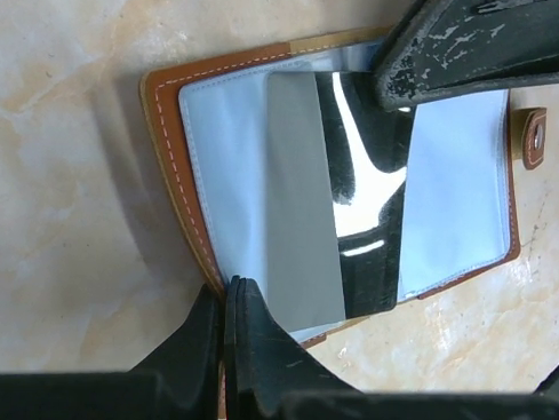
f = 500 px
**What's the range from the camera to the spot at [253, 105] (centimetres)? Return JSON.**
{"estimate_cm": 14.4}

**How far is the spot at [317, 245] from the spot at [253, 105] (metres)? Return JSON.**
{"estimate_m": 0.052}

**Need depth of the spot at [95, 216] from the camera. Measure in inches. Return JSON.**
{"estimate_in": 5.2}

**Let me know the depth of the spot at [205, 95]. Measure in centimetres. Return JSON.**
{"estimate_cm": 13.4}

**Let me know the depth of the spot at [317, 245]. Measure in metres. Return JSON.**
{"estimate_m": 0.167}

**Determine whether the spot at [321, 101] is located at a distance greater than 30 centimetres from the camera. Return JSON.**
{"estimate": false}

